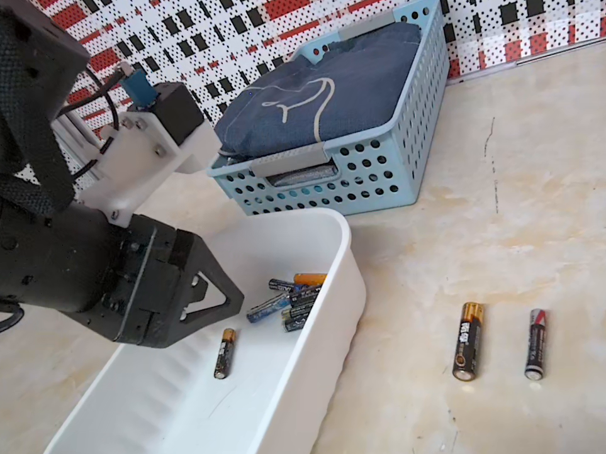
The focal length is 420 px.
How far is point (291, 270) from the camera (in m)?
0.392
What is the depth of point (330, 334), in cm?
27.3
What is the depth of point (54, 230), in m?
0.210
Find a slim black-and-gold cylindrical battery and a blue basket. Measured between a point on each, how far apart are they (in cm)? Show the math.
Slim black-and-gold cylindrical battery: pixel (472, 312), depth ~ 27.9 cm
Blue basket: pixel (364, 173), depth ~ 38.5 cm
Gap in the image plane ~ 13.1 cm
Depth gap = 38.5 - 27.9 = 10.6 cm
Straight-line distance = sqrt(gap in the image plane**2 + depth gap**2) = sqrt(13.1**2 + 10.6**2) = 16.9 cm
